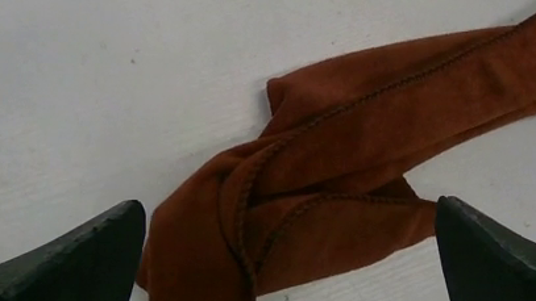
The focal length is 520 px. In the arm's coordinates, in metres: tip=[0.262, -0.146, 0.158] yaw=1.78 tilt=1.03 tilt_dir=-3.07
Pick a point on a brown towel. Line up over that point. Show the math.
Brown towel: pixel (308, 201)
Going straight down, the gripper lands at: (249, 206)
Error right in the image ≈ 0.032 m
Error up in the image ≈ 0.003 m
Image right, in the arm's axes = (cos(yaw), sin(yaw)) = (cos(1.78), sin(1.78)) = (-0.208, 0.978)
Image up, in the arm's axes = (-sin(yaw), cos(yaw)) = (-0.978, -0.208)
Move = error right · image right + error up · image up = 0.032 · (-0.208, 0.978) + 0.003 · (-0.978, -0.208) = (-0.010, 0.031) m
Target = tip + move = (0.262, -0.146) + (-0.010, 0.031) = (0.252, -0.115) m
Distance to move = √((-0.010)² + 0.031²) = 0.033 m
Already lined up (within 0.02 m)? 0.033 ≥ 0.02, so no
